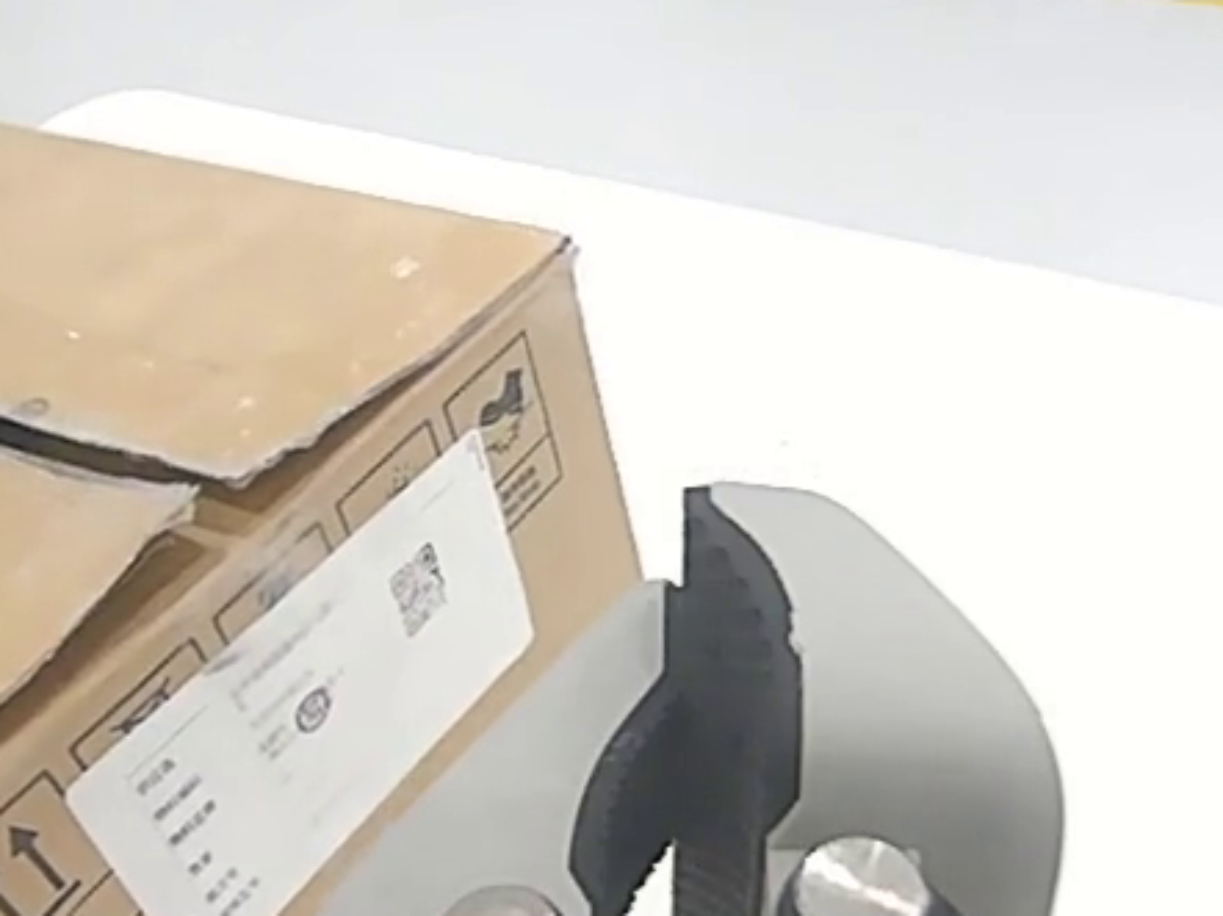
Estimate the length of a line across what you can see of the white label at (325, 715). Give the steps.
True size: about 12.5 cm
Endpoints: (131, 895), (509, 546)
Apparent size = sqrt((509 - 131)^2 + (895 - 546)^2) = 514 px
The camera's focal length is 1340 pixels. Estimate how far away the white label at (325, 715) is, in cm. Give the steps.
Depth = focal length * true size / apparent size = 1340 * 12.5 / 514 = 32.6 cm
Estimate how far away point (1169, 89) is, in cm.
188.2
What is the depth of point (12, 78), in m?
2.535
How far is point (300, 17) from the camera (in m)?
2.526
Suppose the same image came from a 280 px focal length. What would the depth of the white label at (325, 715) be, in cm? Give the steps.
Depth = focal length * true size / apparent size = 280 * 12.5 / 514 = 6.8 cm
